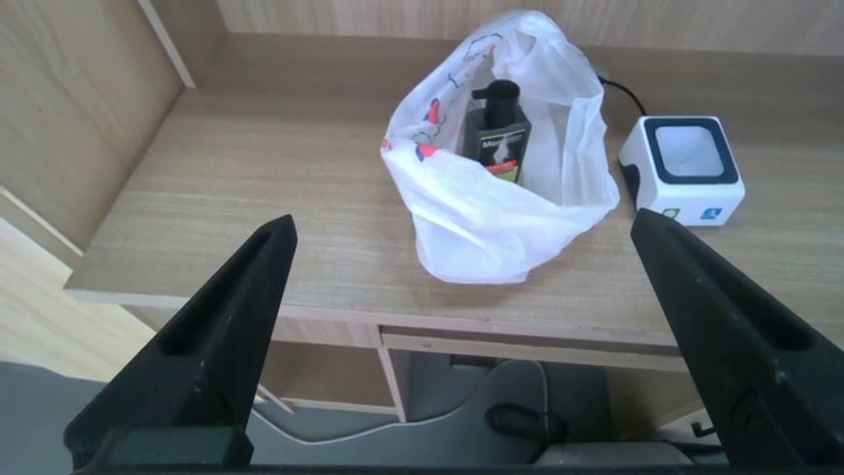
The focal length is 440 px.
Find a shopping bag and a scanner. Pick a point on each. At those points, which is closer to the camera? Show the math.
Shopping bag: at (462, 251), depth: about 38.6 cm
Scanner: at (682, 162), depth: about 45.2 cm
Depths: 38.6 < 45.2
Closer: shopping bag
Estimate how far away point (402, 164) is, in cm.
38.9
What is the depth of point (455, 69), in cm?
47.3
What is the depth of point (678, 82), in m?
0.621
